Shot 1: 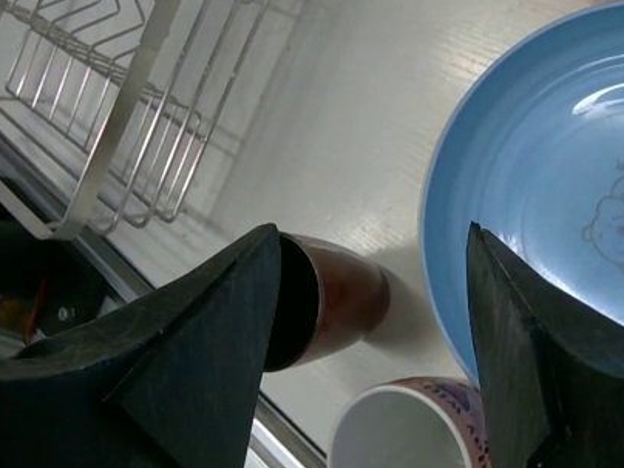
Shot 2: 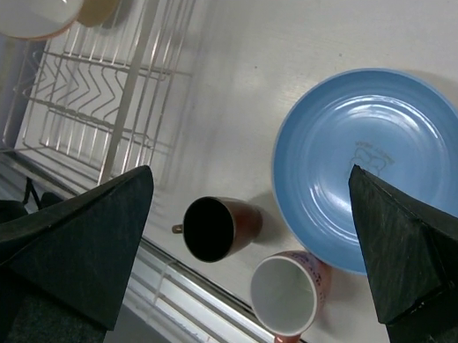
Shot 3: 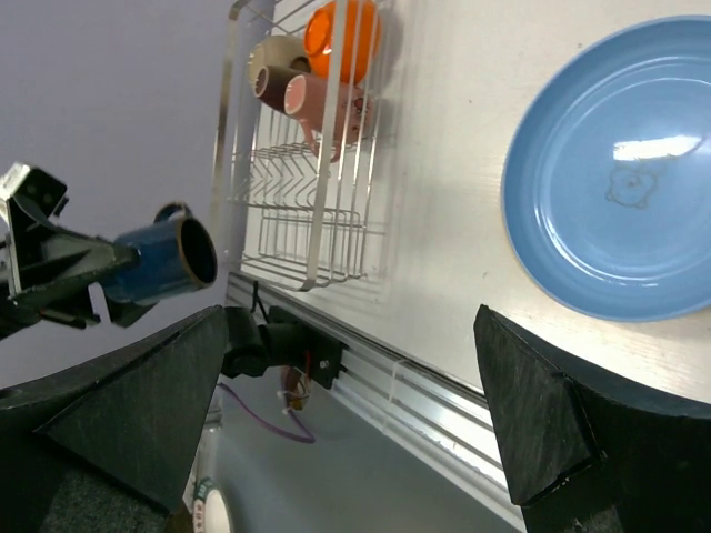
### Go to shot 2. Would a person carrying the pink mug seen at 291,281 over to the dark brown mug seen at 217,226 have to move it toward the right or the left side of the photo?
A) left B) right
A

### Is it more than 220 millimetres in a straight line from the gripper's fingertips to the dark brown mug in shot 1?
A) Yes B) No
B

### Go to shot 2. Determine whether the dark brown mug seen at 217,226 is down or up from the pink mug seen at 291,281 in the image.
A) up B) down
A

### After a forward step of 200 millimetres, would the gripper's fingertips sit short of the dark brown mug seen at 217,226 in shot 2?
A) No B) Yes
A

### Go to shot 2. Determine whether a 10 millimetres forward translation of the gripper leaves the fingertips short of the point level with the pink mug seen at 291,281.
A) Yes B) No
A

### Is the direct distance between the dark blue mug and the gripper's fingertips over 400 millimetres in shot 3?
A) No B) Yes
A

